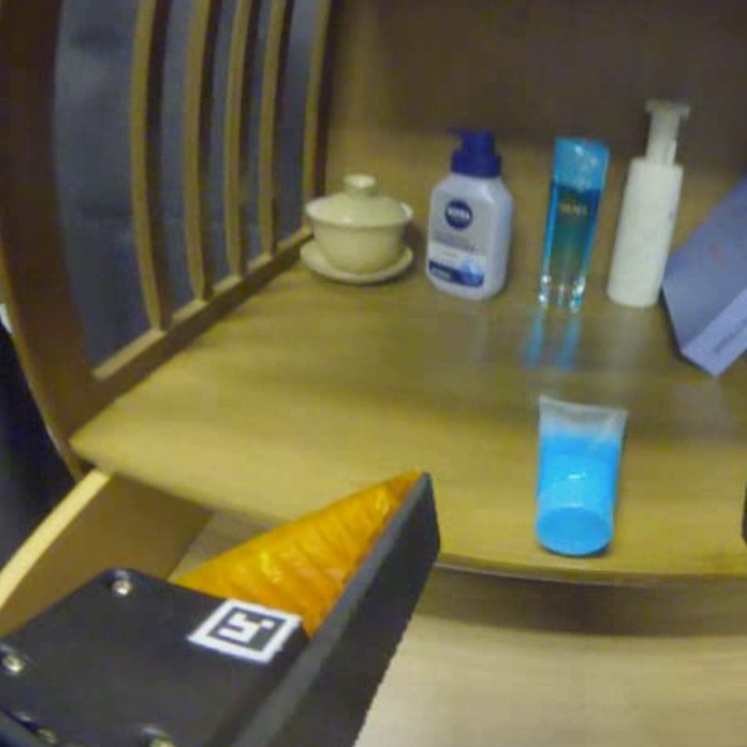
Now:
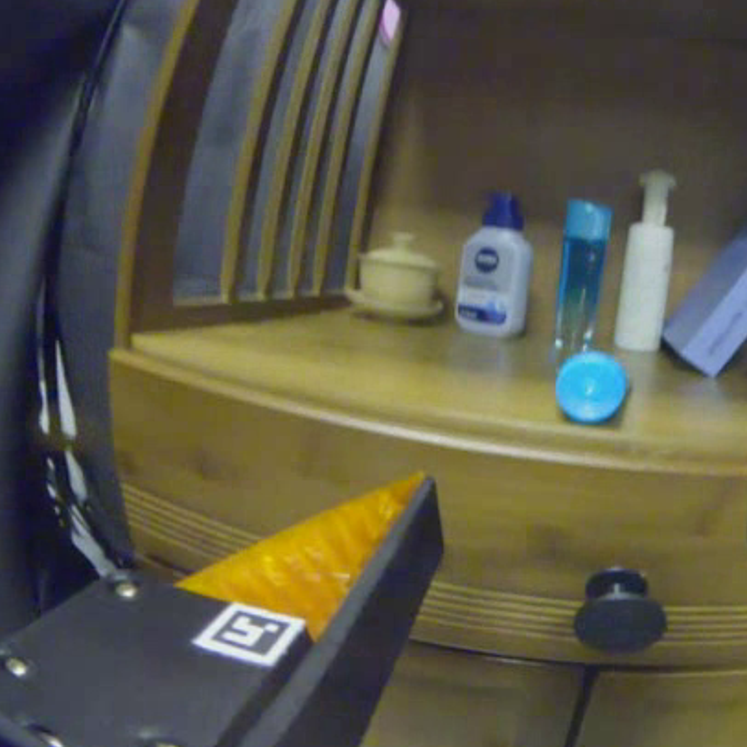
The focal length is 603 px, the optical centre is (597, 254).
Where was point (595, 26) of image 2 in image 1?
out of view
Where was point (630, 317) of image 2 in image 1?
[626, 266]
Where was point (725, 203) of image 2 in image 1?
[743, 125]
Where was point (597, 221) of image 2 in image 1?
[589, 166]
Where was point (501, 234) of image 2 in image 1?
[475, 185]
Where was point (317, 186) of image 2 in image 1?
[246, 144]
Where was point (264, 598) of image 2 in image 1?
on the gripper
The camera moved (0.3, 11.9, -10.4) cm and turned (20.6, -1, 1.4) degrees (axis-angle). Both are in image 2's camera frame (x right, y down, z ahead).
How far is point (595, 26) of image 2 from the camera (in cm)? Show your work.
Match in image 1: out of view, so can't triangulate
Depth by eye ~ 60.1 cm
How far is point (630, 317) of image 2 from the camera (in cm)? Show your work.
Match in image 1: (626, 266)
Lens distortion: too large to triangulate
Depth by eye ~ 55.0 cm
